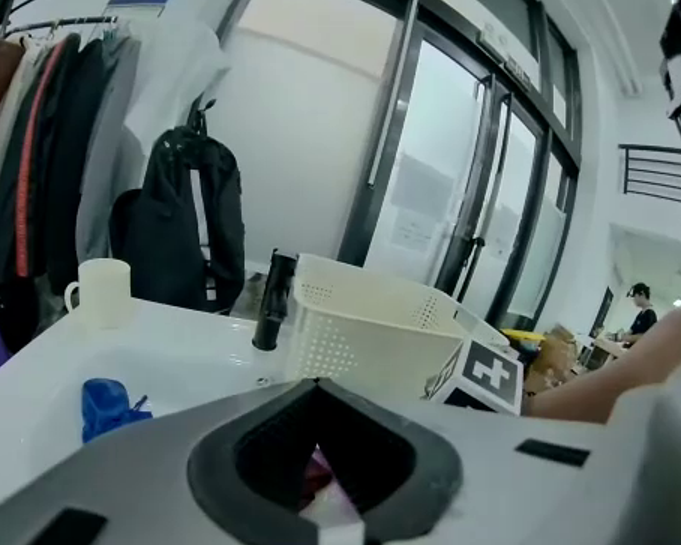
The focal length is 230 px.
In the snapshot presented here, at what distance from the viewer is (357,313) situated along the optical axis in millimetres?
526

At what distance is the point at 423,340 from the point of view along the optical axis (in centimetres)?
28.2

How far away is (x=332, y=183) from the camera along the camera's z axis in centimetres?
113.4

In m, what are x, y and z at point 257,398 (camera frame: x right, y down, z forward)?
(-0.033, 0.052, 0.082)

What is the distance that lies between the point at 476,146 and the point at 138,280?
6.281 ft

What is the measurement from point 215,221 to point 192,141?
23.6cm

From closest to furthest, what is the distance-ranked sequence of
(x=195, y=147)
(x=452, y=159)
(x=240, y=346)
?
1. (x=240, y=346)
2. (x=195, y=147)
3. (x=452, y=159)

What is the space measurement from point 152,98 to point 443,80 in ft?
5.230

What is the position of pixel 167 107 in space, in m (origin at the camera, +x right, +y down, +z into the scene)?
(-0.427, -0.427, 0.396)

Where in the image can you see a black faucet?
(273, 302)

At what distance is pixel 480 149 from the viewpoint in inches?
52.78

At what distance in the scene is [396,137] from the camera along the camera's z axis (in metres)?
1.138

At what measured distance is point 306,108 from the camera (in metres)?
0.983

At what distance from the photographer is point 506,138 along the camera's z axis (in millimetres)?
1359

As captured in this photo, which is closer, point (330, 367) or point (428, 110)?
point (330, 367)

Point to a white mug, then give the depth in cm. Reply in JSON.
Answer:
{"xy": [104, 292], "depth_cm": 22.9}

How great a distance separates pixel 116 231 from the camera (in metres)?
0.403

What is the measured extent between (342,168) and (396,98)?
0.492 metres

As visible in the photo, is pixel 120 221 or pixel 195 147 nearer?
pixel 120 221
